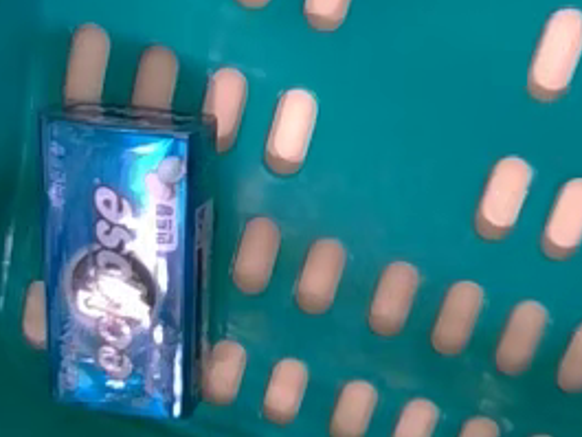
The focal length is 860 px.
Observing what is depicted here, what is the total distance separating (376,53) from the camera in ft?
0.68

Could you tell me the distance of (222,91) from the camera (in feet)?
0.71

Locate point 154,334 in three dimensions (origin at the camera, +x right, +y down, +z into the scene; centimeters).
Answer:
(-3.4, 2.9, 21.6)

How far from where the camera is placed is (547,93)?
0.672ft

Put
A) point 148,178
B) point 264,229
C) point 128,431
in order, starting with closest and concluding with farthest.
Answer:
point 148,178
point 264,229
point 128,431

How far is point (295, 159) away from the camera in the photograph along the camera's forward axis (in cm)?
21.9

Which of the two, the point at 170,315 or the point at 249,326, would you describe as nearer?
the point at 170,315

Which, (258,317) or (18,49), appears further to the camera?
(258,317)

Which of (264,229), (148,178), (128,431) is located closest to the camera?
(148,178)

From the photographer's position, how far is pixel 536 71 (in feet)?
0.67

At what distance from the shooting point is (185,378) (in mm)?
220

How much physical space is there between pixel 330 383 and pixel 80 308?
0.07 metres

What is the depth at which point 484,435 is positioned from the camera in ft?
0.78

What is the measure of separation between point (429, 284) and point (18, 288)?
113mm

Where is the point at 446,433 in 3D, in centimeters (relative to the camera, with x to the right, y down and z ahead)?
(4.4, 6.1, 23.8)

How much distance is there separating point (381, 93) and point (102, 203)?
0.237ft

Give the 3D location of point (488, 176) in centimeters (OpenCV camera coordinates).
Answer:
(5.0, -1.0, 21.4)

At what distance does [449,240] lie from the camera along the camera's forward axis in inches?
8.67

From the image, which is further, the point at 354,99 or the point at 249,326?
the point at 249,326

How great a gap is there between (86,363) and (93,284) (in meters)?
0.02

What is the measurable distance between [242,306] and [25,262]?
0.200ft

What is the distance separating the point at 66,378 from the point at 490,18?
5.50 inches

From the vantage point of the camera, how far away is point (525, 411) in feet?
0.76
